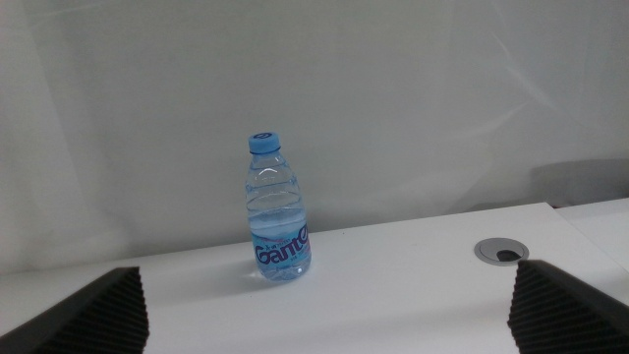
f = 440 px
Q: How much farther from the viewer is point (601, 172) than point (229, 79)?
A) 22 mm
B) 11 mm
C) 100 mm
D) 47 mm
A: C
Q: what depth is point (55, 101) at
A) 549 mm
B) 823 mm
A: A
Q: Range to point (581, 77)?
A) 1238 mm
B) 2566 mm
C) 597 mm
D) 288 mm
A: C
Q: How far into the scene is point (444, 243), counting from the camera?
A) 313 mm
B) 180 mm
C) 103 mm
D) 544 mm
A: D
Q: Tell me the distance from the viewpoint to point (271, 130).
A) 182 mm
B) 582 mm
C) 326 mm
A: B
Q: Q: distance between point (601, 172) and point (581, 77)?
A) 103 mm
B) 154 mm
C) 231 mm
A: B
